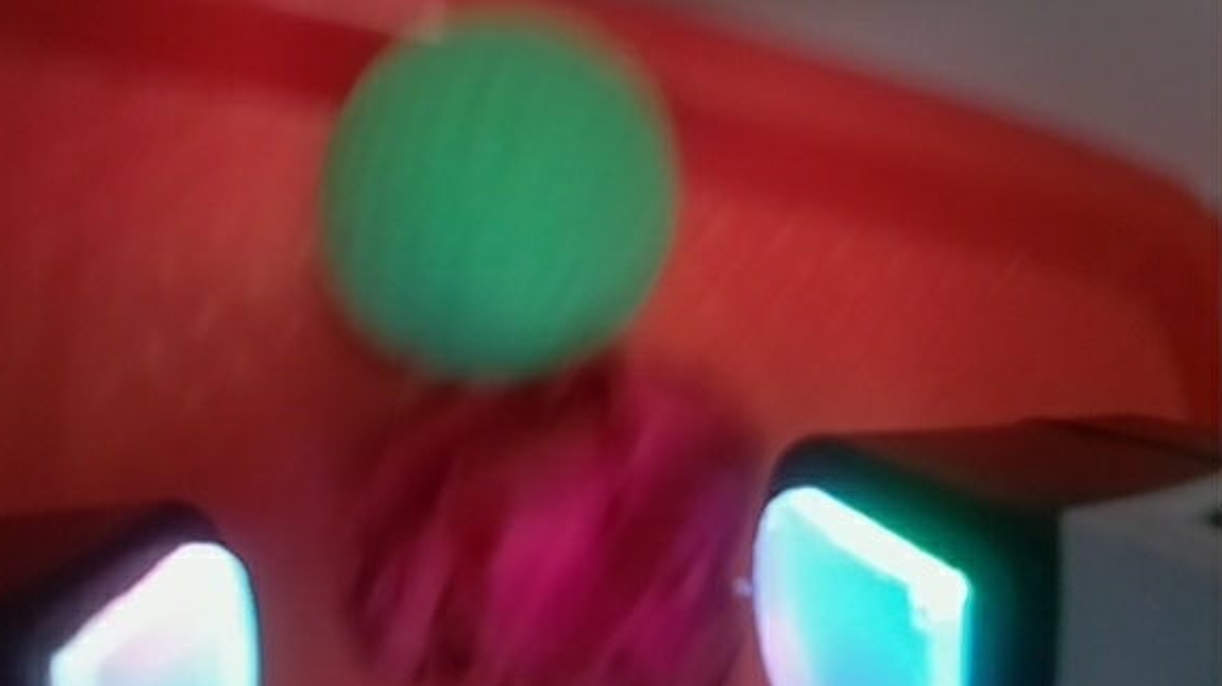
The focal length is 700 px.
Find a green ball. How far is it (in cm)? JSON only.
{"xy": [498, 179], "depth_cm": 6.9}
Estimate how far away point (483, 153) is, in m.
0.07
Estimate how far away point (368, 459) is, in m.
0.10
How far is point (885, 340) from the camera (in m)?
0.12
